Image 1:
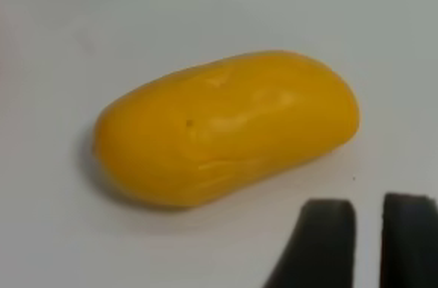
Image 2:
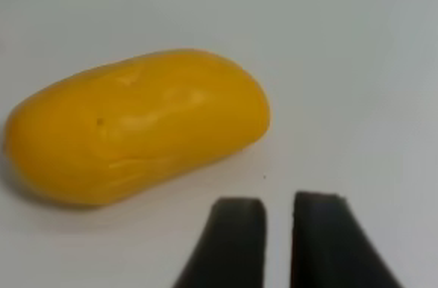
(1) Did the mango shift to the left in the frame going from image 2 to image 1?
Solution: no
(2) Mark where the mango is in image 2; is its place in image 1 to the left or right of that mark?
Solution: right
